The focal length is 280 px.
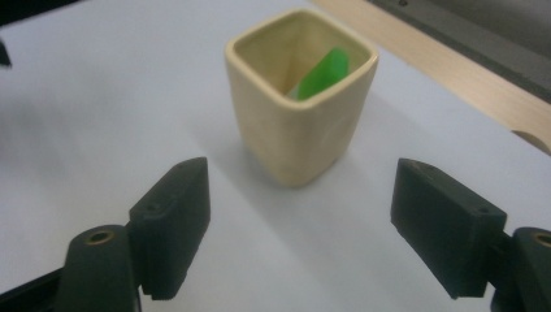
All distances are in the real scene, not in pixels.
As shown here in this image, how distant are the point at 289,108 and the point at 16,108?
332 millimetres

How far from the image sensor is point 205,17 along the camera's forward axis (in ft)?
1.316

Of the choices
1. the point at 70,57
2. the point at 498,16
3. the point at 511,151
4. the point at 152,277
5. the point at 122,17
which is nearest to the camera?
the point at 152,277

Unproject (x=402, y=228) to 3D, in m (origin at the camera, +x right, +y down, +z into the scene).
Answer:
(0.042, 0.024, 0.093)

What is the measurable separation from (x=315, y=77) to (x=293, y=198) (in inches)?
4.31

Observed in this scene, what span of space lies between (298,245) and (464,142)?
0.201 m

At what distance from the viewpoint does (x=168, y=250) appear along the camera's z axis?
0.217 feet

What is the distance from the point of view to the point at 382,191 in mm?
256

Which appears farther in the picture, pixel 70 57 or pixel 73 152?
pixel 70 57

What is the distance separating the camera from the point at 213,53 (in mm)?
359

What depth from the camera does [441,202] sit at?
0.075m

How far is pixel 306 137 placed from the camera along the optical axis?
189 mm

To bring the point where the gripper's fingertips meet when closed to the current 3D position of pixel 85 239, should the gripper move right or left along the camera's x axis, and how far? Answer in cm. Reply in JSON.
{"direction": "left", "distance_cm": 5.1}

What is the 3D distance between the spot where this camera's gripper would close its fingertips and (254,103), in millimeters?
97

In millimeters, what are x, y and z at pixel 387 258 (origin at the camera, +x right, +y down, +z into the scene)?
(90, 82, 225)

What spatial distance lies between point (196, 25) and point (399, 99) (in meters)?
0.285

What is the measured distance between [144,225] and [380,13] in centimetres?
47.7

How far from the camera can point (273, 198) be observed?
0.832 ft

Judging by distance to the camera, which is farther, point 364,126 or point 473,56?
point 473,56

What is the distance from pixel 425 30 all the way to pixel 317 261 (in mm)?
1678

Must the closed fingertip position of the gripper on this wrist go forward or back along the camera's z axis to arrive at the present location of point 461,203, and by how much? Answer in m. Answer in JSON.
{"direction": "back", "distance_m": 0.043}

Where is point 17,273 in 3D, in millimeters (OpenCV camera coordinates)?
(-202, 93, 221)

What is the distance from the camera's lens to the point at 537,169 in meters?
0.268

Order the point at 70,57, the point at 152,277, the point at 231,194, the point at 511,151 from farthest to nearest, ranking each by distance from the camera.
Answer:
the point at 70,57 > the point at 511,151 > the point at 231,194 > the point at 152,277

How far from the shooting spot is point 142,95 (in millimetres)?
321

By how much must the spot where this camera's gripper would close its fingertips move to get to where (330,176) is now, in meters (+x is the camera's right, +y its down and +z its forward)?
(0.043, 0.012, 0.152)

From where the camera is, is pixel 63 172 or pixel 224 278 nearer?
pixel 224 278
